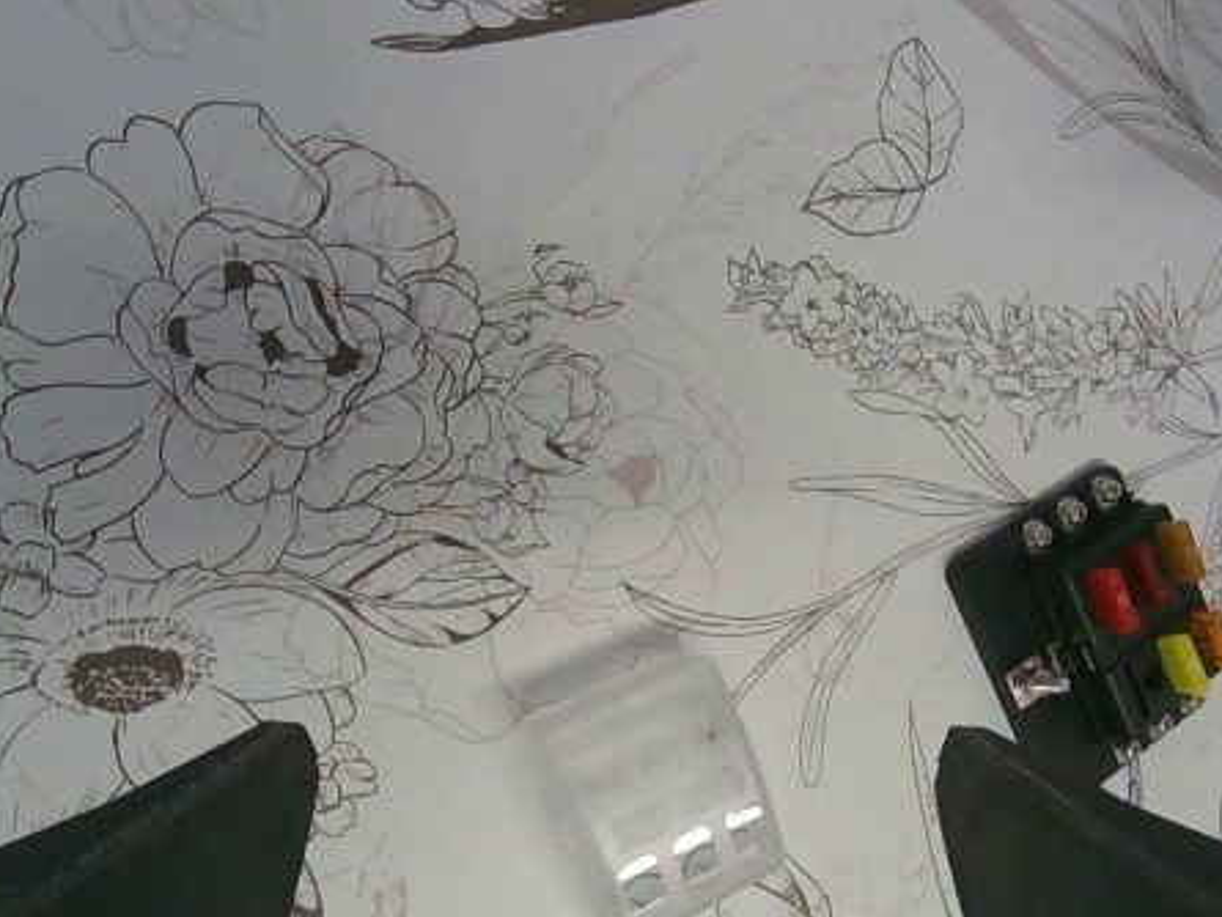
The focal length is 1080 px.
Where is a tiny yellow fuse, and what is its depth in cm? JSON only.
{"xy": [1187, 674], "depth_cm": 30.8}
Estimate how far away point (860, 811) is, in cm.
30.1
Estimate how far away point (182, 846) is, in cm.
10.7
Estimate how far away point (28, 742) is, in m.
0.23
